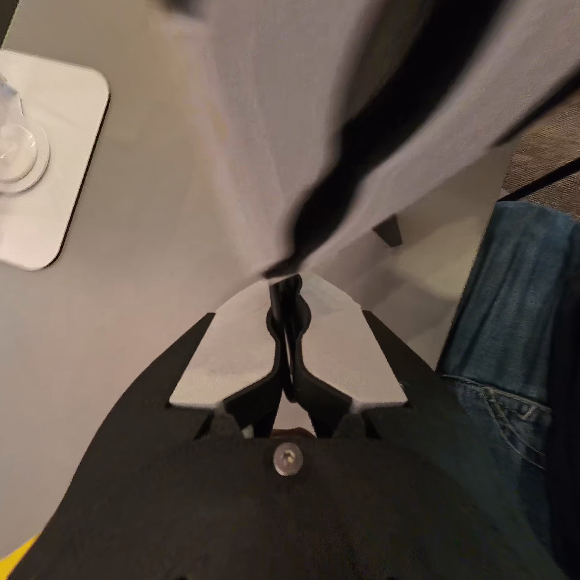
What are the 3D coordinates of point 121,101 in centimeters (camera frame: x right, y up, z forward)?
(-18.5, 20.8, 26.8)

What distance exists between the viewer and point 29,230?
268 mm

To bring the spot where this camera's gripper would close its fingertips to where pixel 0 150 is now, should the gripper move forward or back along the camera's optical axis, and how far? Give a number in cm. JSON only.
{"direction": "forward", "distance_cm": 12.4}

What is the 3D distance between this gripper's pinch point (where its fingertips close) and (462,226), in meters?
0.189

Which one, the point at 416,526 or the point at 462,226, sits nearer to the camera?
the point at 416,526

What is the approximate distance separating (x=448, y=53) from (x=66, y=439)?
1.281 ft

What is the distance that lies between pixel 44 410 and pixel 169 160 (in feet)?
0.979

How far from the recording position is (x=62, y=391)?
0.259 meters

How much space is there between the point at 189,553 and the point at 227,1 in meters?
0.072

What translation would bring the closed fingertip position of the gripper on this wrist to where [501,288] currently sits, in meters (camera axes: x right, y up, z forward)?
(0.222, -0.009, 0.113)

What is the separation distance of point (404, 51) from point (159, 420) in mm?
91

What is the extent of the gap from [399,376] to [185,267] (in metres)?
0.236

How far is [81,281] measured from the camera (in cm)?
26.3

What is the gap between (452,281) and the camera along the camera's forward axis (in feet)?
0.744

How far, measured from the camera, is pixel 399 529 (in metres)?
0.040

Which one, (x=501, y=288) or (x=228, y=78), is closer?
(x=228, y=78)

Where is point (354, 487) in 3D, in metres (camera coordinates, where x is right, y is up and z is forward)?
(0.012, -0.037, 0.045)

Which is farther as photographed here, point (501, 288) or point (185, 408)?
point (501, 288)

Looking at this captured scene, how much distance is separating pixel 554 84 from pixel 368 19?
0.121ft

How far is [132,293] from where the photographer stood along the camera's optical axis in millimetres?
257

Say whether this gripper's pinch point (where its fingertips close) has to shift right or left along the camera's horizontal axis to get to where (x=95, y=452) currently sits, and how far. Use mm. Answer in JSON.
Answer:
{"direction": "left", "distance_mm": 43}

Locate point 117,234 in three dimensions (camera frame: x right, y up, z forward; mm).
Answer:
(-186, 60, 262)

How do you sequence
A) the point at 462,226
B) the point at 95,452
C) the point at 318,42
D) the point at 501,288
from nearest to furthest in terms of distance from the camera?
1. the point at 318,42
2. the point at 95,452
3. the point at 462,226
4. the point at 501,288

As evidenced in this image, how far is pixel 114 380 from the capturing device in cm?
25.4

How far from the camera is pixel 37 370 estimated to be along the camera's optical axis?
0.863 ft

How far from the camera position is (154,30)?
26.8 cm

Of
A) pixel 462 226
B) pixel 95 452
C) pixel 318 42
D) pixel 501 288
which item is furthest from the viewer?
pixel 501 288
